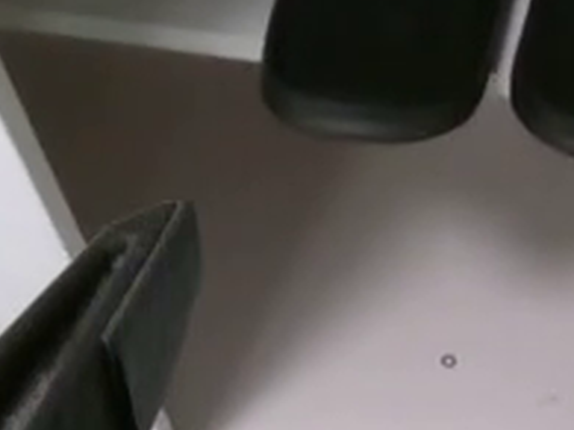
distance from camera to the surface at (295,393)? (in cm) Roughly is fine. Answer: About 48 centimeters.
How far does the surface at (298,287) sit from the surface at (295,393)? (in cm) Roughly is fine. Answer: About 6 centimeters.
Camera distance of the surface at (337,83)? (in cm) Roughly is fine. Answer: About 29 centimeters.
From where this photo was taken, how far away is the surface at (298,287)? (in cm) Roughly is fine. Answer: About 51 centimeters.
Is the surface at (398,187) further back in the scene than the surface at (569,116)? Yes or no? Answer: Yes.
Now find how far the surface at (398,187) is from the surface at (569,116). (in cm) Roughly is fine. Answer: About 26 centimeters.
